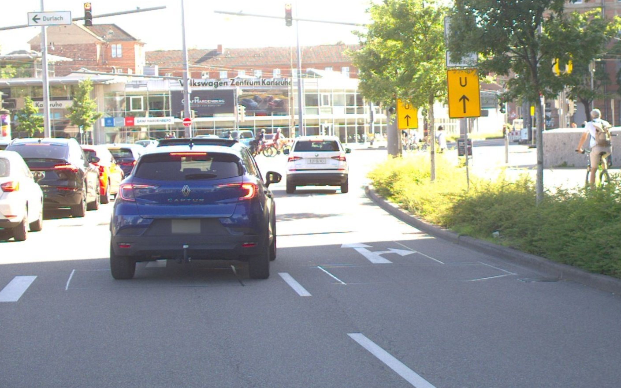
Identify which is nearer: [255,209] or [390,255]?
[255,209]

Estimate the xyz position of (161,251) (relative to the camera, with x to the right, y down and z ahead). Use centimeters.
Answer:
(-160, 61, 1627)

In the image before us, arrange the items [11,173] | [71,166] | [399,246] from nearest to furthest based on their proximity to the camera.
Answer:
[399,246]
[11,173]
[71,166]

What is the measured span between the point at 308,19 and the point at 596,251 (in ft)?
121

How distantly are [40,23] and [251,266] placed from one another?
36.3 metres

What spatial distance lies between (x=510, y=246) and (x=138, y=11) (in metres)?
33.4

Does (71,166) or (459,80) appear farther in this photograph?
(71,166)

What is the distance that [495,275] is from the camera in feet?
56.8

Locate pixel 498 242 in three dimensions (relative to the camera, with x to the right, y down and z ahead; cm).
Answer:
(263, 67, 2106)

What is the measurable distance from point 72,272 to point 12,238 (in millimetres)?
6503

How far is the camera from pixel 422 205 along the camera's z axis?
31113 mm

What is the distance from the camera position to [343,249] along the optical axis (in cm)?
2160

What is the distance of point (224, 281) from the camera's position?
55.6 feet

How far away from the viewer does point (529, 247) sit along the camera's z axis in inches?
797

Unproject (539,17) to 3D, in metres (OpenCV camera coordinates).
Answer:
(3.08, -2.36, 20.29)

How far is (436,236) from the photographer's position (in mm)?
24304

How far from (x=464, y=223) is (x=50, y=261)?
27.3ft

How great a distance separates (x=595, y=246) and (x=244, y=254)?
12.4 feet

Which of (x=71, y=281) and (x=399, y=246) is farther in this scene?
(x=399, y=246)

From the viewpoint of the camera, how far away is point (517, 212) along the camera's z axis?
2224 centimetres

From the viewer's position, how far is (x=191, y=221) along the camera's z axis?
1632 centimetres

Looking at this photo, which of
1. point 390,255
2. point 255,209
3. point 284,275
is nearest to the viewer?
point 255,209

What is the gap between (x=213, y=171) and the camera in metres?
16.5
